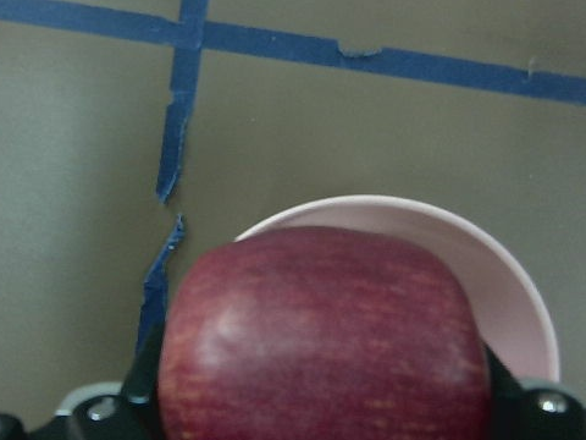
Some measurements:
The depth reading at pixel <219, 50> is 21 centimetres.
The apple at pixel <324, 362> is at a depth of 11 centimetres.
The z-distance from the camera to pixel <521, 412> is 12 centimetres.
